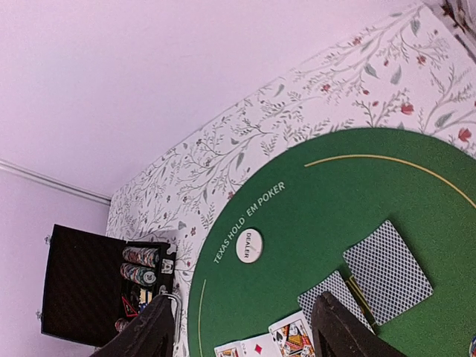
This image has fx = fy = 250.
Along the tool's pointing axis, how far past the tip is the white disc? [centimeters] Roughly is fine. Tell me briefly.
Approximately 21 centimetres.
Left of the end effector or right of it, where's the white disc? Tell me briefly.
I'd say right.
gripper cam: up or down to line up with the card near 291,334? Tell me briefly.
Move down in the image.
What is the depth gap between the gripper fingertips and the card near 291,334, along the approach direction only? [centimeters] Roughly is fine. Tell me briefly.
The card near 291,334 is 8 centimetres ahead.
